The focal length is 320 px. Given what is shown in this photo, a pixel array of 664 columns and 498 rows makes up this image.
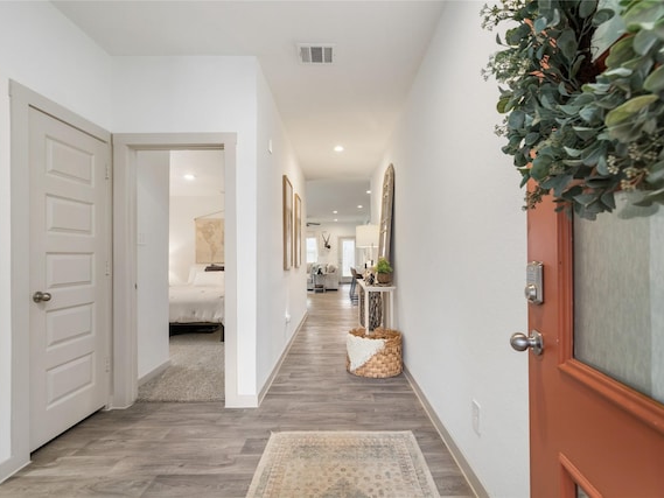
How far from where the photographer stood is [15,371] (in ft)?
5.63

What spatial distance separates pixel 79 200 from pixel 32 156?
0.39m

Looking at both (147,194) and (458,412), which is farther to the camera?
(147,194)

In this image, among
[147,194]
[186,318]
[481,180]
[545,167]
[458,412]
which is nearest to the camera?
[545,167]

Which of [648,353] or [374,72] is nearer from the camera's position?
[648,353]

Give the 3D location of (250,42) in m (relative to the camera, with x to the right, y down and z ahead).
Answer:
(-0.58, -1.48, 2.30)

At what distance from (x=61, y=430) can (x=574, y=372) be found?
2.72 meters

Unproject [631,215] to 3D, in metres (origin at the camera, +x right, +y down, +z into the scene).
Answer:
(0.44, -0.05, 0.46)

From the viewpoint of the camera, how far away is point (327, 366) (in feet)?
10.6

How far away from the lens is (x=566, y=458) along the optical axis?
712 mm

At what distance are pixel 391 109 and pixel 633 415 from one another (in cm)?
325

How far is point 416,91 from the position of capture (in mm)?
2656

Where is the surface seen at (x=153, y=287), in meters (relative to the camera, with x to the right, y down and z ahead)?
(-1.63, 0.35, 2.95)

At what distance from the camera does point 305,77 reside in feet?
8.93

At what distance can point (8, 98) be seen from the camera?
5.59 ft

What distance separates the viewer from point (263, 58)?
8.14 ft

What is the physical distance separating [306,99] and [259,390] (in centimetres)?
263

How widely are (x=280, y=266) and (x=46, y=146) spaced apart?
211 cm

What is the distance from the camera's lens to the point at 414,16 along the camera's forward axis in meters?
2.01

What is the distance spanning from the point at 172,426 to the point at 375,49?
9.80 ft

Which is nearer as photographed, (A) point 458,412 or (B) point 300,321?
(A) point 458,412

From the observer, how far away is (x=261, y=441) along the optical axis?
1.94 metres

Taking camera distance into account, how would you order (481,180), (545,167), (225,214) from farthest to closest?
(225,214) > (481,180) > (545,167)
